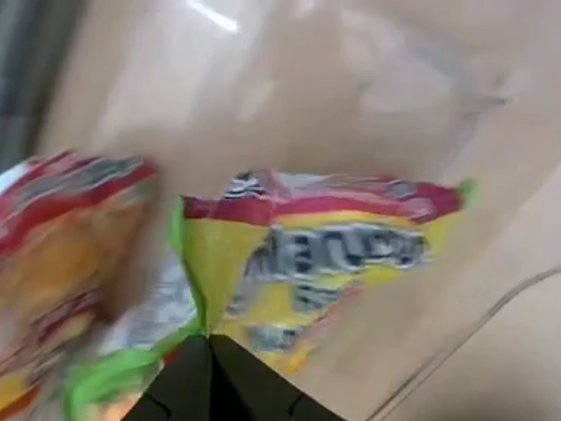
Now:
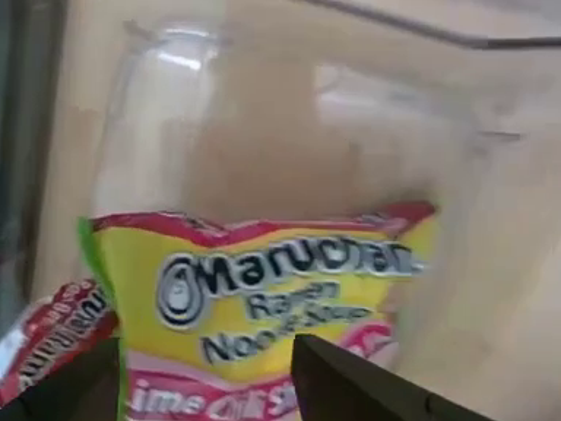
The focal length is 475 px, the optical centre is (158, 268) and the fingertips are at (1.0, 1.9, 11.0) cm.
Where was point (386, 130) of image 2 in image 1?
[394, 79]
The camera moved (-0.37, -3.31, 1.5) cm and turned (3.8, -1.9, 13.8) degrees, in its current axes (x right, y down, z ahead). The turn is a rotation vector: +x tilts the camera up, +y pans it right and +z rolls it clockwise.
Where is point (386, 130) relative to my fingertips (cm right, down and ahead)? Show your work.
Same point in image 1: (394, 79)
Lens distortion: small
Corrected for the turn = (394, 79) rotated by (-3.8, 1.9, -13.8) degrees = (359, 60)
Disparity in y = 60 − 130 = -70 px
Pixels from centre = 60 − 268 = -208 px
Depth = (focal length × move down − pixels from centre × move ahead) / disparity = (475 × (-3.31) − (-208) × 1.5) / (-70) = (-1572.25 − (-312)) / (-70) = -1260.25 / (-70) = 18.0 cm
Right of the camera = (x − centre x) × depth / focal length = (386 − 158) × 18.0 / 475 = 8.6 cm
Down from the camera = (y − centre y) × depth / focal length = (130 − 268) × 18.0 / 475 = -5.2 cm
From the fingertips = (right, down, depth) − fingertips = (8.6, -5.2, 18.0) − (1.0, 1.9, 11.0) = (7.6, -7.1, 7.0) cm
Would closing now pinch that exact spot? no
